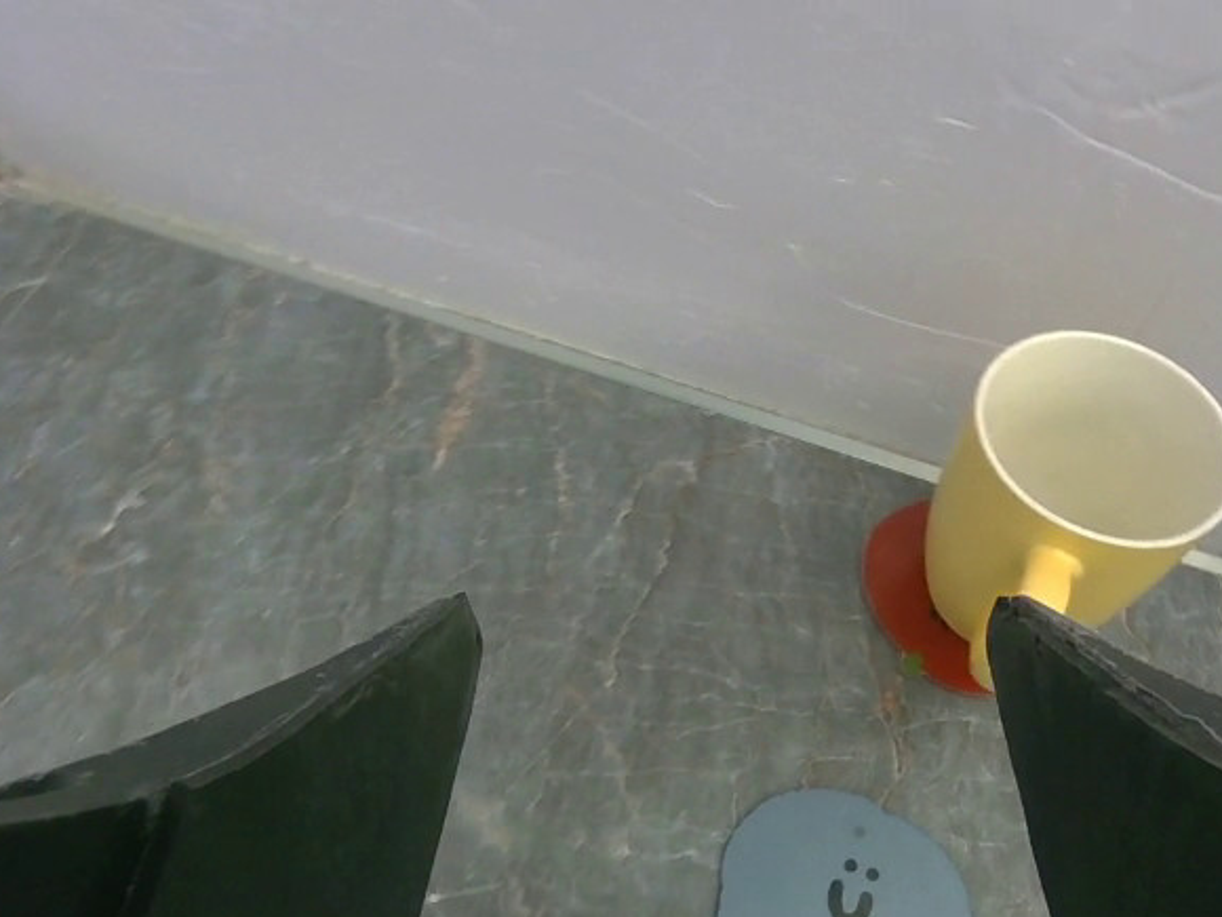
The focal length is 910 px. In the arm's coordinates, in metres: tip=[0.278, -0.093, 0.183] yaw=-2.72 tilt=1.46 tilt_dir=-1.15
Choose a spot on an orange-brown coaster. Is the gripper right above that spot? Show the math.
Orange-brown coaster: pixel (913, 627)
Going straight down, the gripper lands at: (700, 853)
Offset right in the picture ~ 0.078 m
Offset up in the picture ~ 0.083 m
Picture right, in the arm's axes = (cos(yaw), sin(yaw)) = (cos(-2.72), sin(-2.72)) = (-0.912, -0.409)
Picture up, in the arm's axes = (-sin(yaw), cos(yaw)) = (0.409, -0.912)
Move = offset right * picture right + offset up * picture up = 0.078 * (-0.912, -0.409) + 0.083 * (0.409, -0.912) = (-0.037, -0.108) m
Target = tip + move = (0.278, -0.093) + (-0.037, -0.108) = (0.241, -0.201) m
Distance to move = sqrt((-0.037)**2 + (-0.108)**2) = 0.114 m
Lined up (within 0.02 m)? 0.114 >= 0.02, so no
